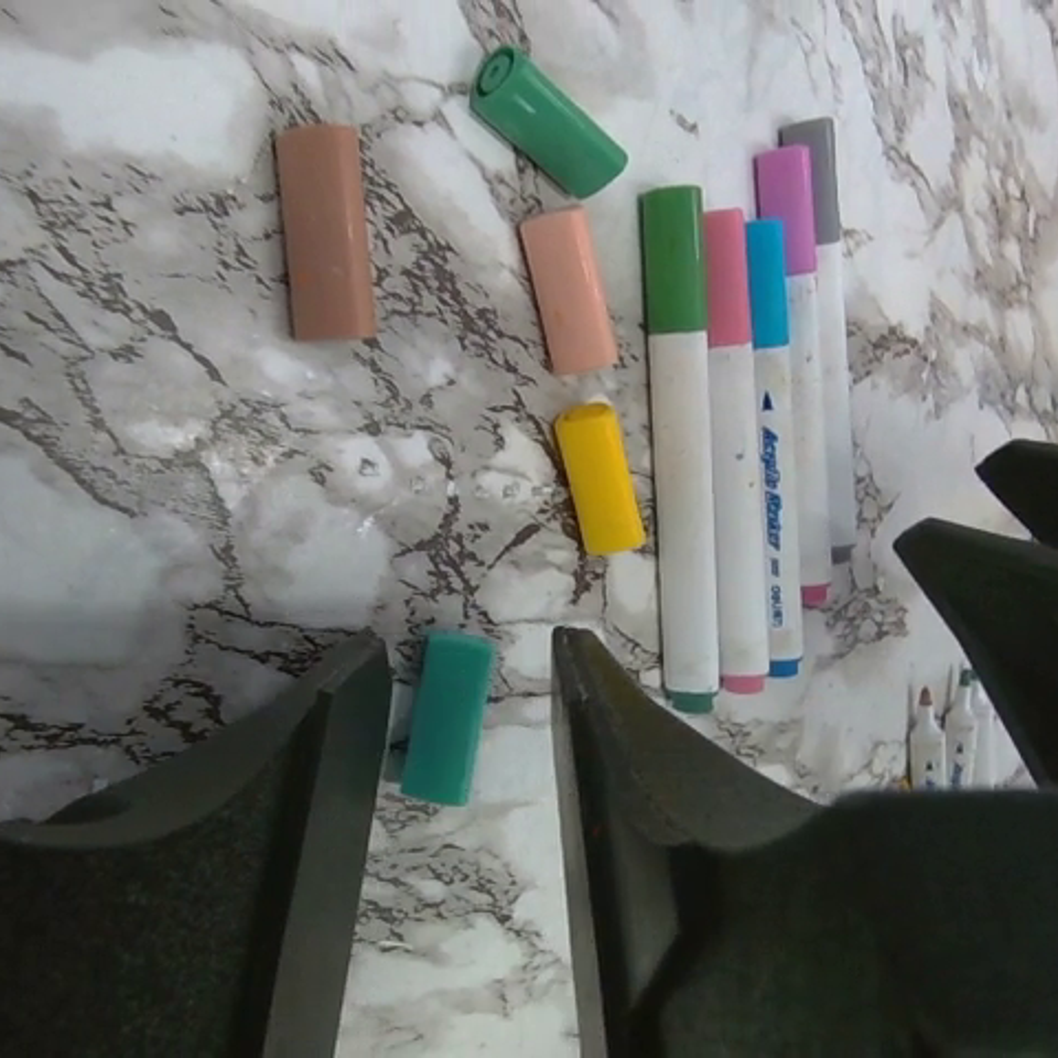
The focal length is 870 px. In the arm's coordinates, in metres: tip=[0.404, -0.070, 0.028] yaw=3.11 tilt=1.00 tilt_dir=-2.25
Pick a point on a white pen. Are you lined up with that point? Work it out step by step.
White pen: at (781, 170)
Where the gripper would land, going straight down: (442, 641)
Offset right in the picture ≈ 0.104 m
Offset up in the picture ≈ 0.099 m
Picture right, in the arm's axes = (cos(yaw), sin(yaw)) = (cos(3.11), sin(3.11)) = (-1.000, 0.032)
Picture up, in the arm's axes = (-sin(yaw), cos(yaw)) = (-0.032, -1.000)
Move = offset right × picture right + offset up × picture up = 0.104 × (-1.000, 0.032) + 0.099 × (-0.032, -1.000) = (-0.107, -0.096) m
Target = tip + move = (0.404, -0.070) + (-0.107, -0.096) = (0.297, -0.166) m
Length of the move = √((-0.107)² + (-0.096)²) = 0.144 m
Lined up (within 0.02 m)? 0.144 ≥ 0.02, so no
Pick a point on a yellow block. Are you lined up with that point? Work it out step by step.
Yellow block: at (591, 439)
Where the gripper would land, going straight down: (442, 641)
Offset right in the picture ≈ 0.037 m
Offset up in the picture ≈ 0.035 m
Picture right, in the arm's axes = (cos(yaw), sin(yaw)) = (cos(3.11), sin(3.11)) = (-1.000, 0.032)
Picture up, in the arm's axes = (-sin(yaw), cos(yaw)) = (-0.032, -1.000)
Move = offset right × picture right + offset up × picture up = 0.037 × (-1.000, 0.032) + 0.035 × (-0.032, -1.000) = (-0.038, -0.034) m
Target = tip + move = (0.404, -0.070) + (-0.038, -0.034) = (0.366, -0.104) m
Length of the move = √((-0.038)² + (-0.034)²) = 0.051 m
Lined up (within 0.02 m)? 0.051 ≥ 0.02, so no
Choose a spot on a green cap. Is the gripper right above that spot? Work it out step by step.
Green cap: at (673, 254)
Where the gripper would land, going straight down: (442, 641)
Offset right in the picture ≈ 0.061 m
Offset up in the picture ≈ 0.074 m
Picture right, in the arm's axes = (cos(yaw), sin(yaw)) = (cos(3.11), sin(3.11)) = (-1.000, 0.032)
Picture up, in the arm's axes = (-sin(yaw), cos(yaw)) = (-0.032, -1.000)
Move = offset right × picture right + offset up × picture up = 0.061 × (-1.000, 0.032) + 0.074 × (-0.032, -1.000) = (-0.063, -0.072) m
Target = tip + move = (0.404, -0.070) + (-0.063, -0.072) = (0.341, -0.142) m
Length of the move = √((-0.063)² + (-0.072)²) = 0.096 m
Lined up (within 0.02 m)? 0.096 ≥ 0.02, so no
